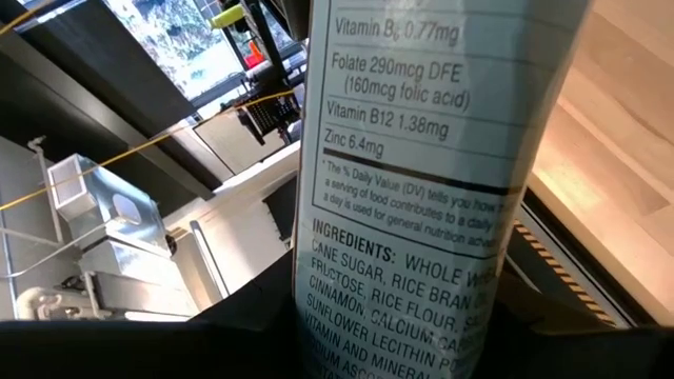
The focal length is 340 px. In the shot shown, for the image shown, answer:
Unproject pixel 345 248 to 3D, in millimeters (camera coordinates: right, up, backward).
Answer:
(1, -10, -60)

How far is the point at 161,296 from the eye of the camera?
3.40 meters

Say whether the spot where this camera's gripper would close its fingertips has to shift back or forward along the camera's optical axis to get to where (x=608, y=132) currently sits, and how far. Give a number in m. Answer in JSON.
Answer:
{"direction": "forward", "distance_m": 0.205}

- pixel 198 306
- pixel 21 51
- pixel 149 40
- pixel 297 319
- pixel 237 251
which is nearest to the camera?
pixel 297 319

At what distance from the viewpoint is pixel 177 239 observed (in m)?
4.46

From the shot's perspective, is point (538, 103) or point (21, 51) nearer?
point (538, 103)

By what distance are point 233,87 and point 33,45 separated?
1.78m

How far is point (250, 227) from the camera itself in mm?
4822

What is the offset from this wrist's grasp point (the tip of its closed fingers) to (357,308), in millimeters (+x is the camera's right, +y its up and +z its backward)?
(-7, -2, 49)

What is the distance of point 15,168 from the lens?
3.07 metres

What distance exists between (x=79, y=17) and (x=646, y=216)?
388.2 centimetres

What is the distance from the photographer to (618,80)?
280mm

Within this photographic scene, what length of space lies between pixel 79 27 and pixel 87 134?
112.3cm

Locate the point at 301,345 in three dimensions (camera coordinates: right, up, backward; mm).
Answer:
(-8, -32, -70)

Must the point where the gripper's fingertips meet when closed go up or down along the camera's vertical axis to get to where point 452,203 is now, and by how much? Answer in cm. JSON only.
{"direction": "up", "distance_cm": 1.7}

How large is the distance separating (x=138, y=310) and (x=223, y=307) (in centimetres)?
352.6

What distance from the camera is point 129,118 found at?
373.3 cm

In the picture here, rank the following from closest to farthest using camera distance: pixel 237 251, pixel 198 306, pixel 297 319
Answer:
pixel 297 319 < pixel 198 306 < pixel 237 251

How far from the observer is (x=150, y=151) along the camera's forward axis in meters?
4.06

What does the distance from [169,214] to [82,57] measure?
236.9cm

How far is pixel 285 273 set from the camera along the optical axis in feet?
0.26

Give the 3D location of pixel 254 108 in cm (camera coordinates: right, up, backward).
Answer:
(-62.2, 61.0, -247.1)

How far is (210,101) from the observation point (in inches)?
160.14

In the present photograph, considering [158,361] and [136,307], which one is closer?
[158,361]

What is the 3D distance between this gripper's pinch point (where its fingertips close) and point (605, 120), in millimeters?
322

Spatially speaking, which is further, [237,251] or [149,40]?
[237,251]

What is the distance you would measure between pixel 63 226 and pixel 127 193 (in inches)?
35.83
